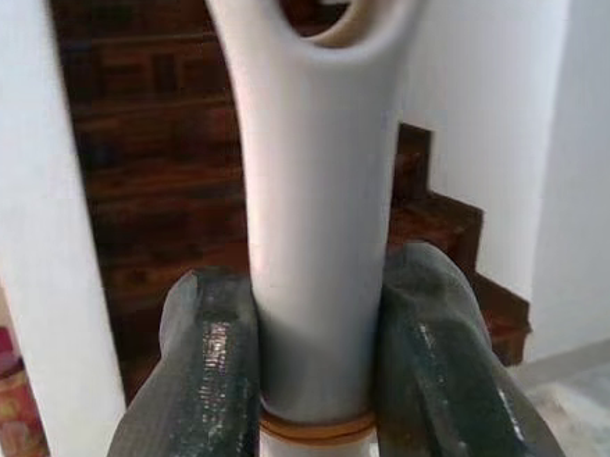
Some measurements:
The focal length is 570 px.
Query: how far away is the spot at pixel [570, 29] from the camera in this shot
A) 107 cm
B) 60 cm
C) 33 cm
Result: A
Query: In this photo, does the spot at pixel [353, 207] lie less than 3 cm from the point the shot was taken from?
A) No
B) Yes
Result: A
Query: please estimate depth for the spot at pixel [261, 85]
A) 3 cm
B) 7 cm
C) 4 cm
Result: B
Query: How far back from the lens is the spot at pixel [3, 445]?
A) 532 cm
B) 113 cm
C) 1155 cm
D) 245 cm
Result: B
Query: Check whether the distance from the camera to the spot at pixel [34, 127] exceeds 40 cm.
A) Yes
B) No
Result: A
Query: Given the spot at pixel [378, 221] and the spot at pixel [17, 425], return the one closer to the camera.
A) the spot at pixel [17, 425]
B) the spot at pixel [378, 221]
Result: B
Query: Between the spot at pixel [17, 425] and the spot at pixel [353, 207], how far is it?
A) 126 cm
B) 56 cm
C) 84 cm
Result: A
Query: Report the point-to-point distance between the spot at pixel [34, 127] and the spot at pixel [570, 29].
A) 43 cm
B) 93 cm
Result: B
